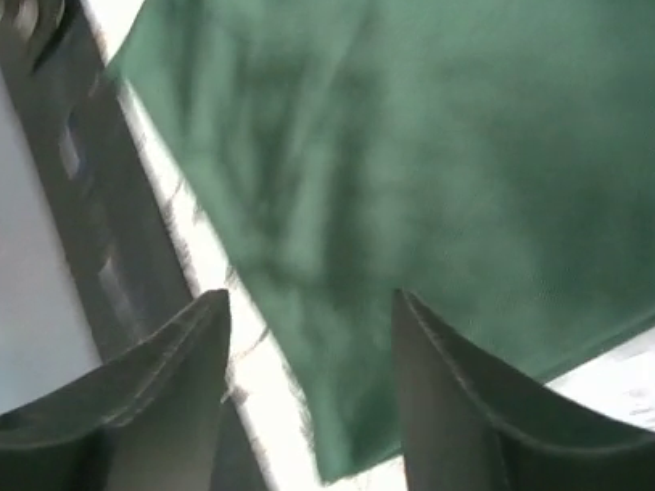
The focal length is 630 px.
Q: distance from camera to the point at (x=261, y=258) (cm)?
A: 28.3cm
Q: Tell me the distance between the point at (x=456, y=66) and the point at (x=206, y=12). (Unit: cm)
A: 13.0cm
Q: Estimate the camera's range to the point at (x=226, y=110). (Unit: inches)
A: 11.2in
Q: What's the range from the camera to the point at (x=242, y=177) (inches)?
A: 11.2in
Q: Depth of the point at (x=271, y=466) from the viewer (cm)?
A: 31.2cm
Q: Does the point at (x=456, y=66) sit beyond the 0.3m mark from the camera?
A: No
